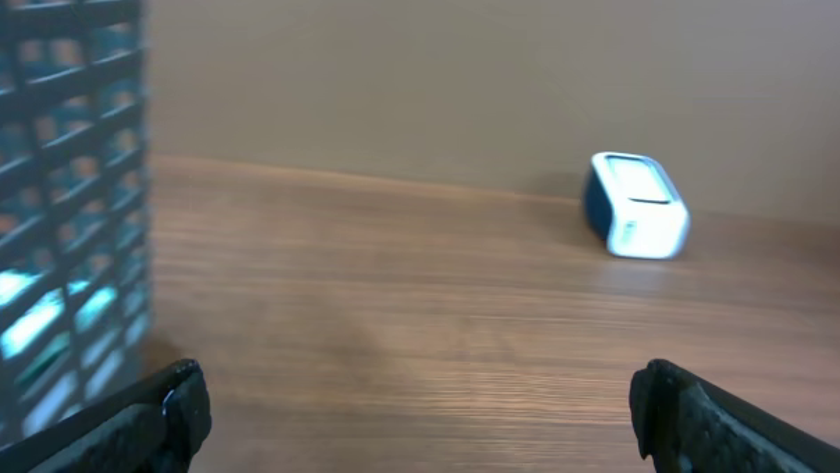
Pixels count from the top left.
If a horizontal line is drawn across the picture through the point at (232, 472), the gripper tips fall above it.
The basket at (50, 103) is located 16.1 centimetres from the end effector's fingertips.
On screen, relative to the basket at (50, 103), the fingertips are lower.
